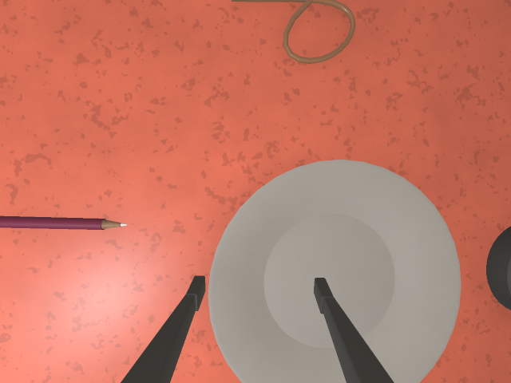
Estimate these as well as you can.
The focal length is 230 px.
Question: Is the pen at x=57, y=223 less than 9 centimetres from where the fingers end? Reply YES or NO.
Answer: NO

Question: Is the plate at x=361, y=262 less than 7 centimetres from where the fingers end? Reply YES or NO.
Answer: NO

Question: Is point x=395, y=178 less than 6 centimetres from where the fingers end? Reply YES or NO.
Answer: NO

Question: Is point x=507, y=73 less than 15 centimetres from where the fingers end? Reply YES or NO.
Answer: NO

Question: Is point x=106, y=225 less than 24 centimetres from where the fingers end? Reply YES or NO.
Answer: YES

